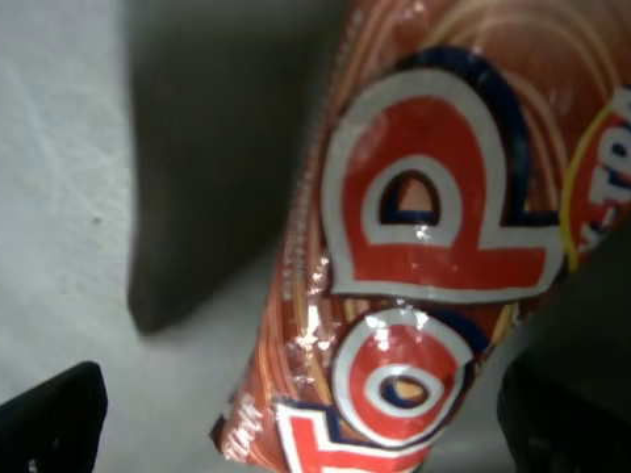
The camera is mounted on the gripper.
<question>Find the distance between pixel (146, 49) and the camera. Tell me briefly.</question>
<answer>Approximately 6.2 cm.</answer>
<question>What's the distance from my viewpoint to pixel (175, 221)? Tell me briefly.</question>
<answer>7.9 cm or so.</answer>
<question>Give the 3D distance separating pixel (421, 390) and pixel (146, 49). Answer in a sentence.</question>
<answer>They're about 6.7 cm apart.</answer>
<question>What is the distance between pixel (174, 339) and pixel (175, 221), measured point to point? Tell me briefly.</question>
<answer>~3.2 cm</answer>
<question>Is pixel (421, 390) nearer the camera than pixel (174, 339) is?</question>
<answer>yes</answer>
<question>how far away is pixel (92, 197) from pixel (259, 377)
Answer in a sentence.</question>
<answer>My estimate is 4.6 cm.</answer>
